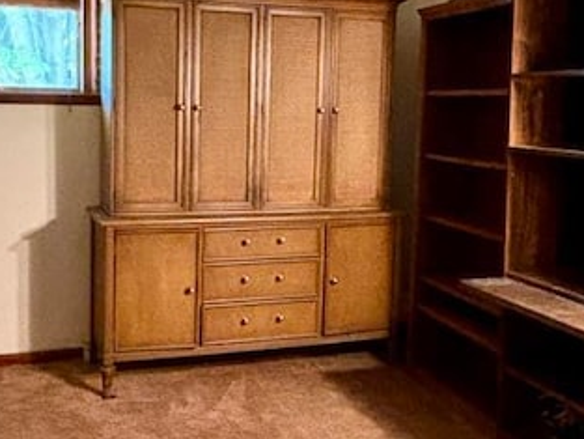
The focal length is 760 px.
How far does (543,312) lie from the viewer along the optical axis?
2.57m

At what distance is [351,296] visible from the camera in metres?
3.98

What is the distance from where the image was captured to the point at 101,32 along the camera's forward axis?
380cm

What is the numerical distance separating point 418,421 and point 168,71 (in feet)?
6.39

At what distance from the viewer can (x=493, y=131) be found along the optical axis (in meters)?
3.79

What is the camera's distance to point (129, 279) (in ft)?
11.6

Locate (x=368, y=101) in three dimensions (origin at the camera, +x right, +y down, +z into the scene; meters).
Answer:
(0.40, -0.62, 3.95)

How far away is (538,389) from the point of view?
9.85 feet

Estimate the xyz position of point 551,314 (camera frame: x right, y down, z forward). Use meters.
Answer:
(0.85, 0.31, 2.55)

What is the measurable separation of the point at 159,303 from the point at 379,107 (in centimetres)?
152

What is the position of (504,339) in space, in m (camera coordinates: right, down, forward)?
(0.84, 0.47, 3.06)

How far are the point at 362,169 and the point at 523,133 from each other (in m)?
1.17

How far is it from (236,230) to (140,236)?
46 cm

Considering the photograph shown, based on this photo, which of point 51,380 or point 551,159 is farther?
point 51,380

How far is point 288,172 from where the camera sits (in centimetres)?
385

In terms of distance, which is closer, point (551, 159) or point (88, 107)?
point (551, 159)

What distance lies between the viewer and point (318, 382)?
12.5 ft

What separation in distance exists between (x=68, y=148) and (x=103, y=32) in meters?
0.64

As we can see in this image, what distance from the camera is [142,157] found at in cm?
356

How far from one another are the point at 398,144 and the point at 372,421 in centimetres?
179
